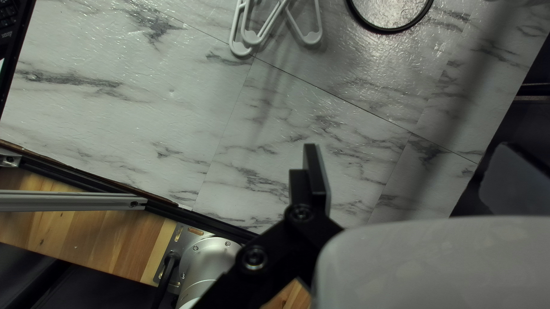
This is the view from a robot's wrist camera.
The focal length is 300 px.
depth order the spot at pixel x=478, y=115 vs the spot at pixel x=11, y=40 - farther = spot at pixel x=478, y=115
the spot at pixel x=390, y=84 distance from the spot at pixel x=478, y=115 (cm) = 18.8
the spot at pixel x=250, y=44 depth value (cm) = 47.8
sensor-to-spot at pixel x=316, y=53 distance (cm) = 50.2
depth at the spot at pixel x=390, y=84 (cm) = 53.0
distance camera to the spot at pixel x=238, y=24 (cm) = 47.4
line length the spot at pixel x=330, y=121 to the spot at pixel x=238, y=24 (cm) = 21.8
